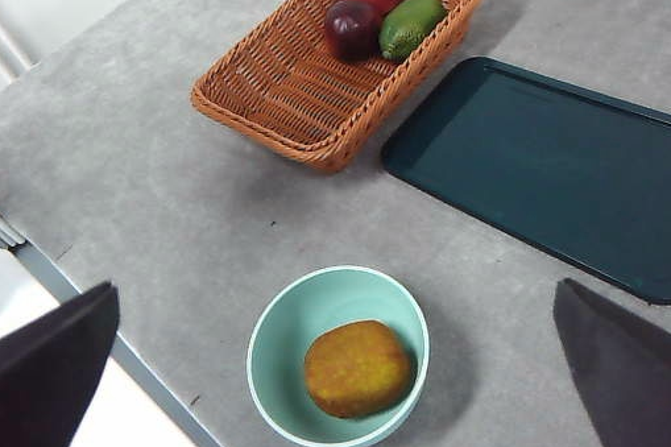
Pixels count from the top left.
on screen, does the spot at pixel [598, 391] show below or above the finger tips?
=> The spot at pixel [598, 391] appears below the finger tips in the picture.
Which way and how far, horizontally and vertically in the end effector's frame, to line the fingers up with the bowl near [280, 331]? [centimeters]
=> You'd move 3.9 cm left and 18.9 cm down.
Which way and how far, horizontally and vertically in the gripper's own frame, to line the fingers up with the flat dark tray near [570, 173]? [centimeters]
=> Move 18.9 cm right and 11.6 cm down.
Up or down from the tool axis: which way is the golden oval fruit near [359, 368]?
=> Shift down.
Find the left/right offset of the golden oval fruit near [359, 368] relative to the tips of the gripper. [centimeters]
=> Maybe 1.4 cm right.
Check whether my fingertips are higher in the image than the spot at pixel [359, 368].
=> Yes.
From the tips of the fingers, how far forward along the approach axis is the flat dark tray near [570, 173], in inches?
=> That'd be 13.4 in.
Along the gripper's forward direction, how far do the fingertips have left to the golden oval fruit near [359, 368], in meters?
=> Around 0.204 m forward.
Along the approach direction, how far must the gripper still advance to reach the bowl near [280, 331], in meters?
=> 0.235 m ahead.
